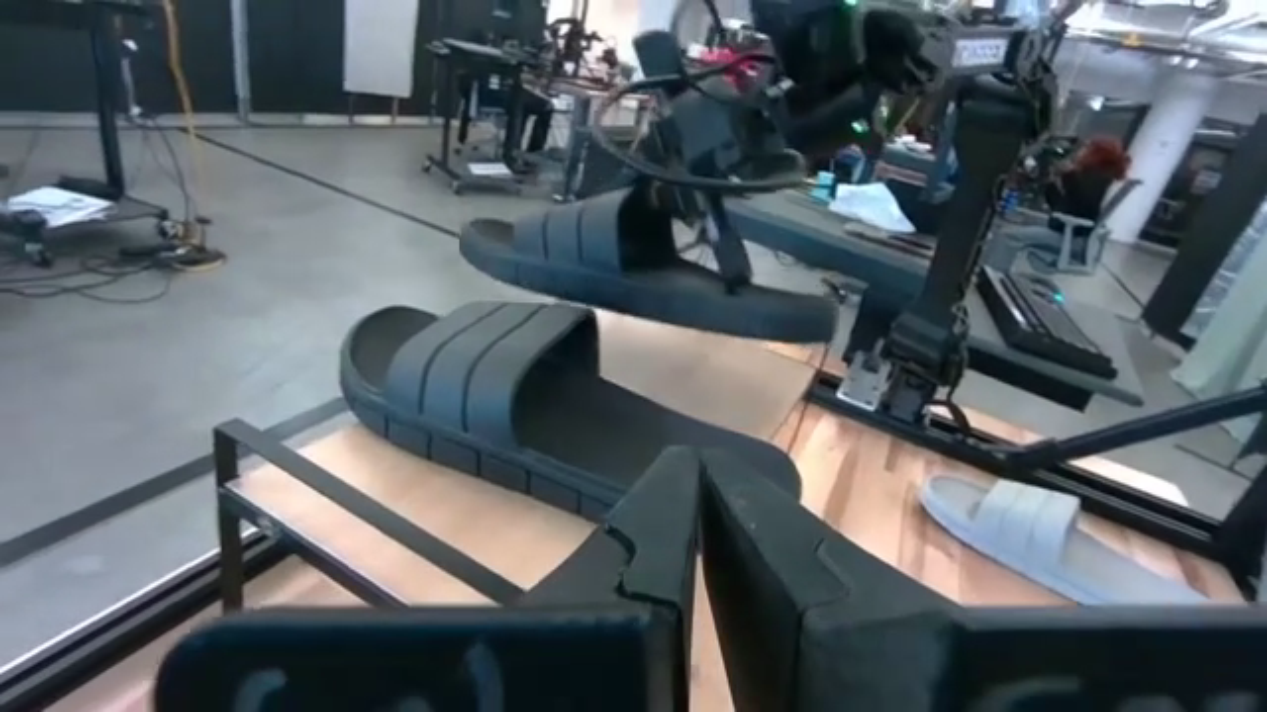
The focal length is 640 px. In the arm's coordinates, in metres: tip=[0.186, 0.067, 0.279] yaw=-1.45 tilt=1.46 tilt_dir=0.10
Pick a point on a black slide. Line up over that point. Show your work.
Black slide: pixel (478, 386)
Spot straight below the gripper: below the picture
Gap right in the picture ≈ -0.074 m
Gap up in the picture ≈ 0.190 m
Picture right, in the arm's axes = (cos(yaw), sin(yaw)) = (cos(-1.45), sin(-1.45)) = (0.121, -0.993)
Picture up, in the arm's axes = (-sin(yaw), cos(yaw)) = (0.993, 0.121)
Move = gap right × picture right + gap up × picture up = -0.074 × (0.121, -0.993) + 0.190 × (0.993, 0.121) = (0.180, 0.096) m
Goal = tip + move = (0.186, 0.067) + (0.180, 0.096) = (0.366, 0.163) m
Length of the move = √(0.180² + 0.096²) = 0.204 m
Already lined up (within 0.02 m)? 0.204 ≥ 0.02, so no
